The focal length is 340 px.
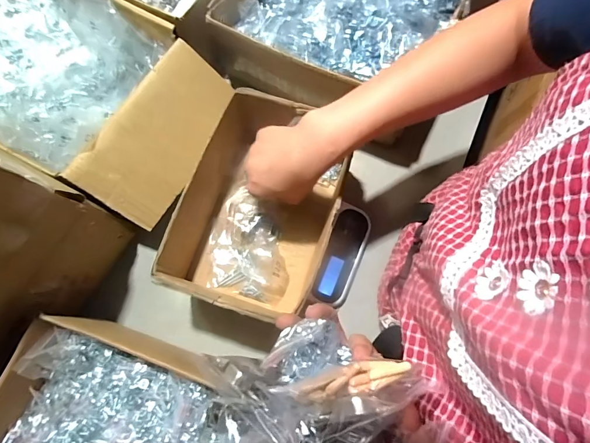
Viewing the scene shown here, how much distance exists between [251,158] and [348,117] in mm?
115

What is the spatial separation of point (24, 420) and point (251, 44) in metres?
0.518

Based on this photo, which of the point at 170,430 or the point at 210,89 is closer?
the point at 170,430

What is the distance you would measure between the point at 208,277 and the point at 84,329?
145 mm

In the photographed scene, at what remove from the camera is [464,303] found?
222mm

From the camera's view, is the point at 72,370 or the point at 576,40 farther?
the point at 72,370

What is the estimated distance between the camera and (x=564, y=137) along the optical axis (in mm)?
187

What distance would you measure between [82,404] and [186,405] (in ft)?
0.396

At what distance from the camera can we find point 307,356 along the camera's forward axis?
272mm

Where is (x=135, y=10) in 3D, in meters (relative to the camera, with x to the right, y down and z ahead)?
(-0.218, -0.287, 0.470)

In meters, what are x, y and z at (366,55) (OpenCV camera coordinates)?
(0.093, -0.216, 0.448)

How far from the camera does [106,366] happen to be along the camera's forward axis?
1.280 ft

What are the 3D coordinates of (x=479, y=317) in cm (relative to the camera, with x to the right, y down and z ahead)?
(11.2, 5.8, 20.9)

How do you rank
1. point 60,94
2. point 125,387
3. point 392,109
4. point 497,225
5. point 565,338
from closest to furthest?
point 565,338
point 497,225
point 392,109
point 125,387
point 60,94

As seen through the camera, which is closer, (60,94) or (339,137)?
(339,137)

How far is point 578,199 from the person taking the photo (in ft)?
0.564

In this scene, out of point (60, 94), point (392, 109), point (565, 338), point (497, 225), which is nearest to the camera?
point (565, 338)

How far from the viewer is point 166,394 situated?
14.72 inches

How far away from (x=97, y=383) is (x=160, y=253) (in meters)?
0.165

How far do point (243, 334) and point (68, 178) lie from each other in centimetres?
29.0

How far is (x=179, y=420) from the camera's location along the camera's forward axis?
36.3cm

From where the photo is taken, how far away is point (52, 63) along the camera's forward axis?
480 millimetres

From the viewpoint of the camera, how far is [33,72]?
0.466 m
